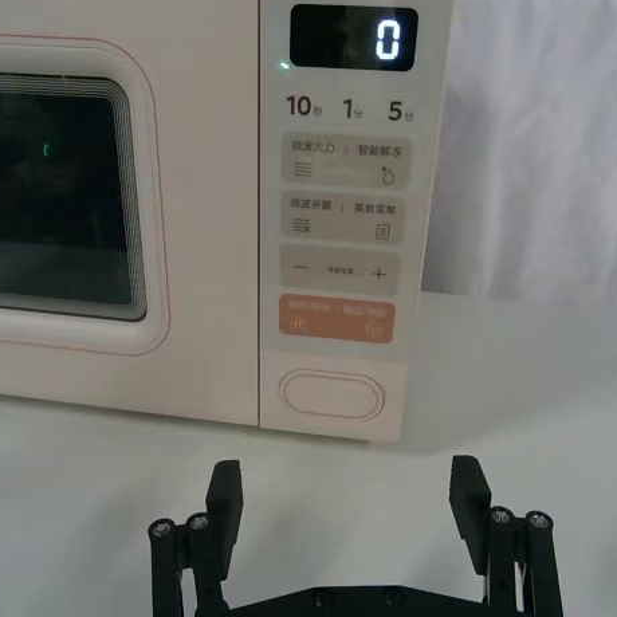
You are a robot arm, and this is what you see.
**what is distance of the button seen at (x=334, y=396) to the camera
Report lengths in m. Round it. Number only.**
0.29

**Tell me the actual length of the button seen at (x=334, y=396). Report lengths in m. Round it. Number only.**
0.06

